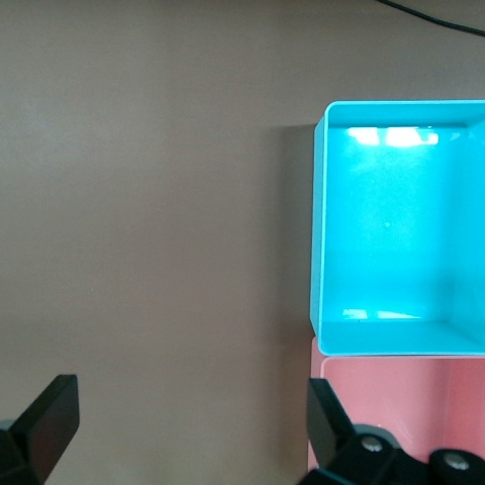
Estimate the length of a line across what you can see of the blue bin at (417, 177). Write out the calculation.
Real size: about 32.4 cm
Opposite edges: (414, 354), (421, 101)
Size in the image = sqrt((421 - 414)^2 + (354 - 101)^2) = 253 px
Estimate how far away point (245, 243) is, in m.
0.589
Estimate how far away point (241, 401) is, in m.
0.626
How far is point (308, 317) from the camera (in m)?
0.604
